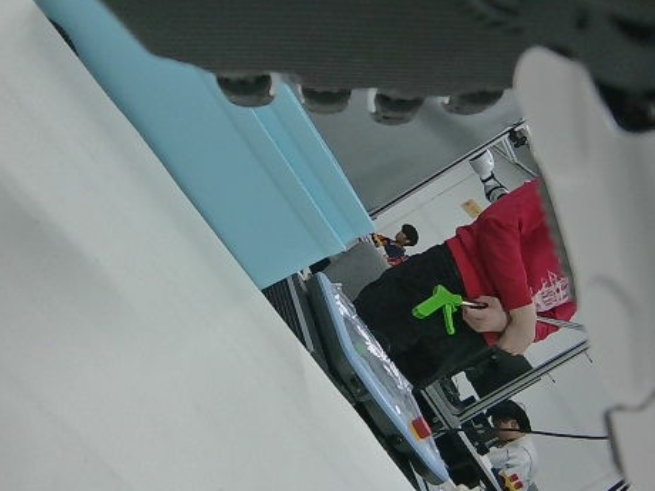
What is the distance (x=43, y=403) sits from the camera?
9.13 inches

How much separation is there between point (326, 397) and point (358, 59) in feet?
1.791

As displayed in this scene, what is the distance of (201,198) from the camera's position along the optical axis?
559mm

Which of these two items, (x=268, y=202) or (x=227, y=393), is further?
(x=268, y=202)

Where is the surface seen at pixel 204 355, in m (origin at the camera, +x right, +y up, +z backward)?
(-0.074, -0.066, -0.393)

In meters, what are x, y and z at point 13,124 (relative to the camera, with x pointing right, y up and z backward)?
(-0.158, 0.061, -0.332)

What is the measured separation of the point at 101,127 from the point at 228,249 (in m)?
0.169

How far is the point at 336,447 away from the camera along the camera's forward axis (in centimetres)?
54.6

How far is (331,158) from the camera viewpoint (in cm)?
56.4

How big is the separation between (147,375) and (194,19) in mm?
257

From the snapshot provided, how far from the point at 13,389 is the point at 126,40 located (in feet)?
1.135

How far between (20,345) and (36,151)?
5.38 inches

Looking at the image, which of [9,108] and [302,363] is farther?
[302,363]

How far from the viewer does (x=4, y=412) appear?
0.212 m

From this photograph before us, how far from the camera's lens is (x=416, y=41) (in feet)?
0.277

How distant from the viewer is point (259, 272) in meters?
0.600

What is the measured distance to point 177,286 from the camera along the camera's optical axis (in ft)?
1.370

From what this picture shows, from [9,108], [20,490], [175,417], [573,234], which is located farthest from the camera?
[9,108]

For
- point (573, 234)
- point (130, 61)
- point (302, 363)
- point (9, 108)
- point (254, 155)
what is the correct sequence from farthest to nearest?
point (302, 363)
point (254, 155)
point (130, 61)
point (9, 108)
point (573, 234)

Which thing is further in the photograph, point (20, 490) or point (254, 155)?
point (254, 155)

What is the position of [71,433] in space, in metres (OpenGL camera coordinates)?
(-0.092, -0.068, -0.237)

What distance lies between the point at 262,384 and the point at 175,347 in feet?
0.376

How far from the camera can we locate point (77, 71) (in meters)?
0.475
